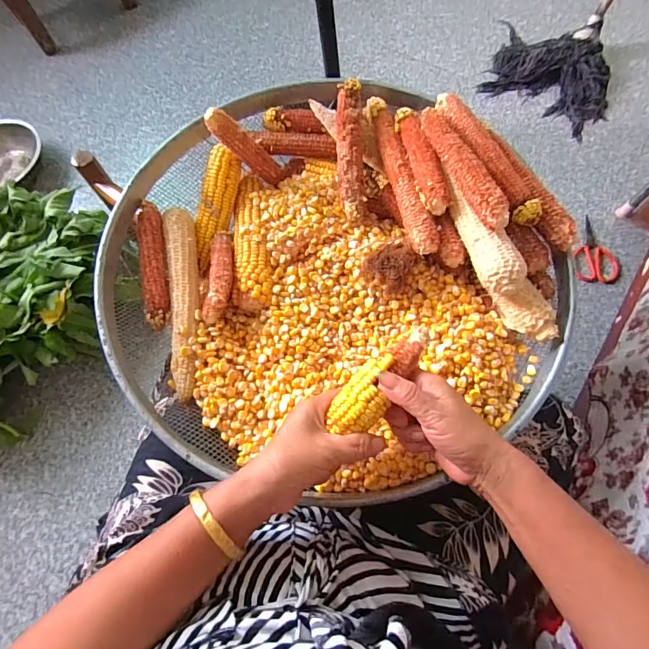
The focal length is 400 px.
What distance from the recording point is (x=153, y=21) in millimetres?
1293

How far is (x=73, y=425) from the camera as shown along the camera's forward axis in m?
0.83

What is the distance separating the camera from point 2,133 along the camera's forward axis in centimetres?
105.3

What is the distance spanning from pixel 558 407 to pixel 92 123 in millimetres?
1328

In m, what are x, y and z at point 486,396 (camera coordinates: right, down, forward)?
(0.163, 0.072, 0.406)

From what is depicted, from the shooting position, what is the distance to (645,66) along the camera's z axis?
1086 millimetres

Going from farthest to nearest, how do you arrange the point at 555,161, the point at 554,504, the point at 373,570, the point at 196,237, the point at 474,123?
the point at 555,161 → the point at 196,237 → the point at 474,123 → the point at 373,570 → the point at 554,504

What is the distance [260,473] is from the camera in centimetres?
30.0

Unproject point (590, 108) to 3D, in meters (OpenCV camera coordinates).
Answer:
(0.688, -0.558, 1.041)

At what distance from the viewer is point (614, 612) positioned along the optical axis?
260 millimetres

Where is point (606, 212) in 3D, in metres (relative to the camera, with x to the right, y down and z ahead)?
(0.659, -0.261, 0.943)

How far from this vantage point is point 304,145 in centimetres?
53.2

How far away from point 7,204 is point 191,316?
65.9 cm

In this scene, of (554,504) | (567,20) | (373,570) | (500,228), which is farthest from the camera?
(567,20)

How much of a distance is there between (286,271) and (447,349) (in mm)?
206

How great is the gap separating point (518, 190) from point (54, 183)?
113.8 centimetres

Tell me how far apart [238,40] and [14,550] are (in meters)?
1.41

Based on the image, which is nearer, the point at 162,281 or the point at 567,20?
the point at 162,281

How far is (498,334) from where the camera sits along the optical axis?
1.411 ft

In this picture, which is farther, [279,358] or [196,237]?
[196,237]

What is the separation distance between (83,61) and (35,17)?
0.527 feet

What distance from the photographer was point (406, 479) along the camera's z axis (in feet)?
1.25
